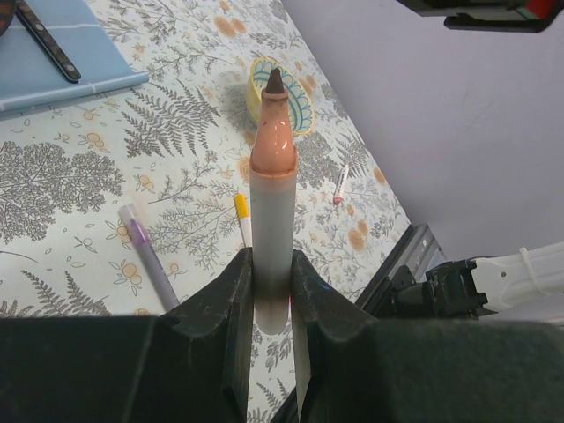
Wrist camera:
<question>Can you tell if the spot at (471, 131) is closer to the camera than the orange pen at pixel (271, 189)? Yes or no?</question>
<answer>No.</answer>
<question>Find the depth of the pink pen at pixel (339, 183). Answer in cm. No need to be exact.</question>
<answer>~60 cm.</answer>
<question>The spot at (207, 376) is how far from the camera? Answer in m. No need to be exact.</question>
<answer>~0.05 m.</answer>
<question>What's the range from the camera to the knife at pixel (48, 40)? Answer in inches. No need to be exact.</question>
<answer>~13 in.</answer>
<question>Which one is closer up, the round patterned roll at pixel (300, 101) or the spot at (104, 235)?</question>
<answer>The spot at (104, 235).</answer>
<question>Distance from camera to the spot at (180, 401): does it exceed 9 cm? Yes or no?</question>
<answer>No.</answer>
